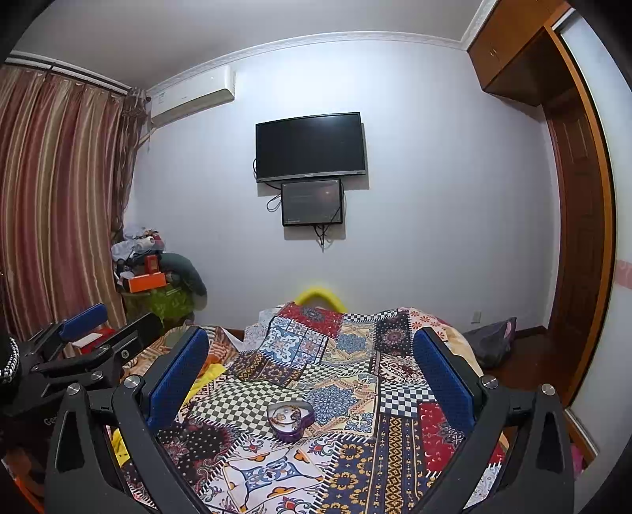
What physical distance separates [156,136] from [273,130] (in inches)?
48.77

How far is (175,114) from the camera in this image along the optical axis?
1621mm

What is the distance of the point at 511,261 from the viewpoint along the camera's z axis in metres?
1.370

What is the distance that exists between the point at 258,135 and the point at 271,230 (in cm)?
68.4

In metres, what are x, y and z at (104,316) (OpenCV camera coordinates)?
(-0.192, 0.051, 0.167)

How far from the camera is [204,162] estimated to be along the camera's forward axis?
1681 mm

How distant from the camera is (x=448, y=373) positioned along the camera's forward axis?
0.091 metres

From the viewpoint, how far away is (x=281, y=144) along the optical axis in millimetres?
1489

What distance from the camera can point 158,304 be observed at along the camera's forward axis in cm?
145.1

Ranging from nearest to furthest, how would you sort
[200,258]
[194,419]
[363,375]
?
1. [194,419]
2. [363,375]
3. [200,258]

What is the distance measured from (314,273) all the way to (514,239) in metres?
1.561

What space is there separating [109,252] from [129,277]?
341 mm

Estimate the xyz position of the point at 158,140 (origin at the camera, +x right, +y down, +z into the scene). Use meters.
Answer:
(-1.380, -1.117, 1.733)

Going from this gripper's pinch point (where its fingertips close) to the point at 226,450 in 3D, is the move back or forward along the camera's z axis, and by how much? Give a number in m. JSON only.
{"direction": "forward", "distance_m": 0.203}

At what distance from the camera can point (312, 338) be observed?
830 millimetres

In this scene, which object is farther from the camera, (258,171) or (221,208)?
(221,208)

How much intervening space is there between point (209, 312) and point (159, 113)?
1813 millimetres

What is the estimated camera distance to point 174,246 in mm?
1834

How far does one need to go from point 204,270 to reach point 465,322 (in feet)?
6.759

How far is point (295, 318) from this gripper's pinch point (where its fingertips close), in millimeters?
790

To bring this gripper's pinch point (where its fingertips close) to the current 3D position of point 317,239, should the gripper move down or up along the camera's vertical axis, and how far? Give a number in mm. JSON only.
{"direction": "up", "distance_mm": 181}

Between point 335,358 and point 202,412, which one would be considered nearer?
point 202,412

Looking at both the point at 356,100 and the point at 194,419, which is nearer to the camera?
the point at 194,419

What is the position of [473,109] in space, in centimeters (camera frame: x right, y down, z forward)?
(124.1, -113.6, 124.2)

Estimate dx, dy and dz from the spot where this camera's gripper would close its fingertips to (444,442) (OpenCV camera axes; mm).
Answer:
(238, 281, 160)

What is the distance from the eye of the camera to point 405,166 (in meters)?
1.434

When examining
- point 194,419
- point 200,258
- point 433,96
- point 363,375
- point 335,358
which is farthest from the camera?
point 200,258
